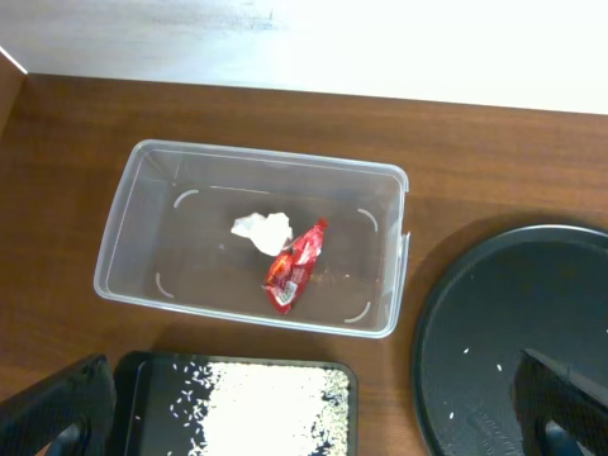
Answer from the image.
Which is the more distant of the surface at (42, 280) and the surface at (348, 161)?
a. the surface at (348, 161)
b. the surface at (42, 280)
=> b.
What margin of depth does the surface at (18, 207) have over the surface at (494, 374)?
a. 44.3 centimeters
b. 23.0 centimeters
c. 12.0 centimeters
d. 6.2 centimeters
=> c.
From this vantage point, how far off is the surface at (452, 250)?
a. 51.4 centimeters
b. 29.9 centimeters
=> a.
